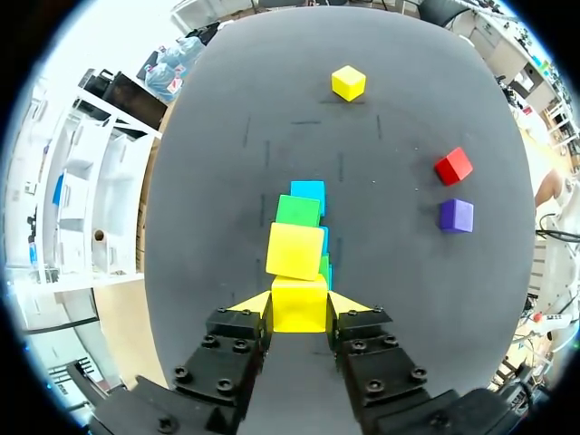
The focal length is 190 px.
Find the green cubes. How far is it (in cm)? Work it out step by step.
Pixel: (299, 211)
Edges: (277, 208), (320, 213)
Apparent size = sqrt((320 - 277)^2 + (213 - 208)^2) = 43 px
Physical size ≈ 3.1 cm
Depth = focal length * physical size / apparent size = 190 * 3.1 / 43 = 13.7 cm
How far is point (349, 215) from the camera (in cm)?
19.0
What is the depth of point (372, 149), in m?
0.191
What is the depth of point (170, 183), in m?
0.234
